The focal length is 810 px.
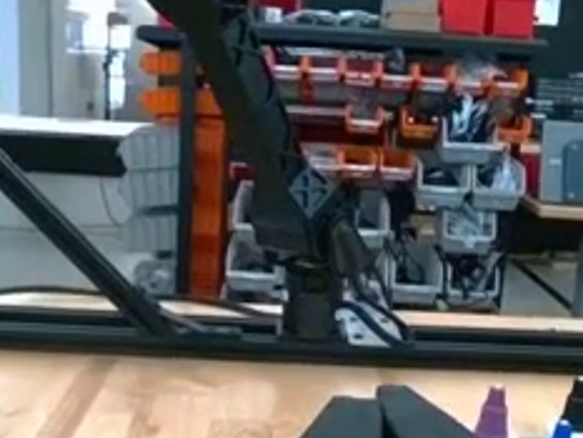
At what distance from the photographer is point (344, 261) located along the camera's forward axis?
0.720m

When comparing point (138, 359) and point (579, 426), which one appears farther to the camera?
point (138, 359)

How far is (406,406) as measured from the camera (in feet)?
0.316

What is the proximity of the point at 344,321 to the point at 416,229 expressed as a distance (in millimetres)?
1613

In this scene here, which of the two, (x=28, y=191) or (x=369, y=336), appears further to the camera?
(x=369, y=336)

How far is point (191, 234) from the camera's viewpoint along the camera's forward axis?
8.909ft

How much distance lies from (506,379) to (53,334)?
0.410 meters

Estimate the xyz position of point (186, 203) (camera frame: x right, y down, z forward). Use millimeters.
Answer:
(-349, -45, 2697)

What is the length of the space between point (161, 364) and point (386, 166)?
164.2cm

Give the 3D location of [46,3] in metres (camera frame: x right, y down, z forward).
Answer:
(-1.412, -1.230, 4.747)

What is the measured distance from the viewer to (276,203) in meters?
0.695

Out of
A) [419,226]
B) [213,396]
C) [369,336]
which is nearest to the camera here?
[213,396]

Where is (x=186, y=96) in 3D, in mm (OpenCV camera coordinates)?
(-337, -388, 2629)

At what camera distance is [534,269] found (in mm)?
3543

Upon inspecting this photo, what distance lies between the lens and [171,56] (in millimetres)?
2730

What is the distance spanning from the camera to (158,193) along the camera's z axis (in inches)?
110.71

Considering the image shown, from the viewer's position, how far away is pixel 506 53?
2.258m

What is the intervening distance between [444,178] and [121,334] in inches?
65.98

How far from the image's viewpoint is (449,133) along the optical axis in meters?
2.258

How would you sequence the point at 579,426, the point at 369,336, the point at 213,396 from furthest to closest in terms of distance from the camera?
the point at 369,336 → the point at 213,396 → the point at 579,426

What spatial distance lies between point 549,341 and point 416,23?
1.636 meters

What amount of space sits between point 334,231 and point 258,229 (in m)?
0.069

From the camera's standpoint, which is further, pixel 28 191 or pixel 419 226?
pixel 419 226
